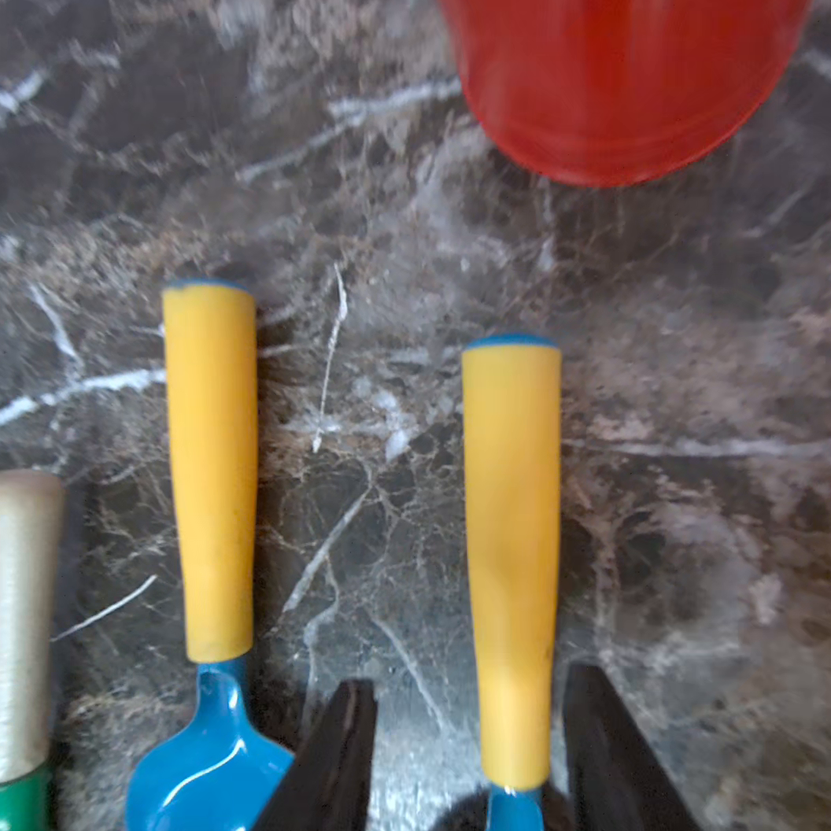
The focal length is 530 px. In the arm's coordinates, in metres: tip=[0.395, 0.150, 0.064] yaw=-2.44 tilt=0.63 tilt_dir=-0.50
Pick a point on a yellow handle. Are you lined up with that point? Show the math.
Yellow handle: at (511, 558)
Spot straight below the gripper: (511, 656)
Gap right in the image ~ 0.000 m
Gap up in the image ~ 0.022 m
Image right, in the arm's axes = (cos(yaw), sin(yaw)) = (cos(-2.44), sin(-2.44)) = (-0.764, -0.645)
Image up, in the arm's axes = (-sin(yaw), cos(yaw)) = (0.645, -0.764)
Move = gap right * image right + gap up * image up = 0.000 * (-0.764, -0.645) + 0.022 * (0.645, -0.764) = (0.014, -0.017) m
New position = tip + move = (0.395, 0.150) + (0.014, -0.017) = (0.409, 0.133) m
Length of the move = sqrt(0.014**2 + (-0.017)**2) = 0.022 m
Lined up (within 0.02 m)? 0.022 >= 0.02, so no
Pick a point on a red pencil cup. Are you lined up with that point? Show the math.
Red pencil cup: at (620, 57)
Spot straight below the gripper: (511, 656)
Gap right in the image ~ 0.027 m
Gap up in the image ~ 0.114 m
Image right, in the arm's axes = (cos(yaw), sin(yaw)) = (cos(-2.44), sin(-2.44)) = (-0.764, -0.645)
Image up, in the arm's axes = (-sin(yaw), cos(yaw)) = (0.645, -0.764)
Move = gap right * image right + gap up * image up = 0.027 * (-0.764, -0.645) + 0.114 * (0.645, -0.764) = (0.053, -0.105) m
New position = tip + move = (0.395, 0.150) + (0.053, -0.105) = (0.448, 0.045) m
Length of the move = sqrt(0.053**2 + (-0.105)**2) = 0.118 m
Lined up (within 0.02 m)? 0.118 >= 0.02, so no
